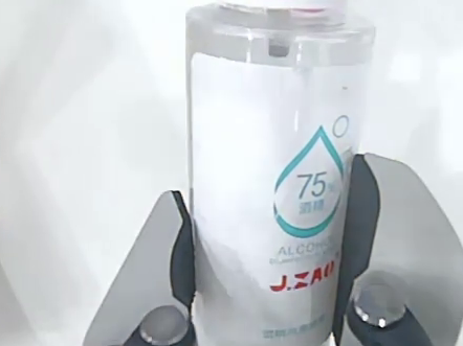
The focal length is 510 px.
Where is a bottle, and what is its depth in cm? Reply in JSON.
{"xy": [277, 60], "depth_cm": 8.7}
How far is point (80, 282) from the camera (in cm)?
32.8
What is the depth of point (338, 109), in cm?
9.4
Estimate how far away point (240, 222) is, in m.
0.100
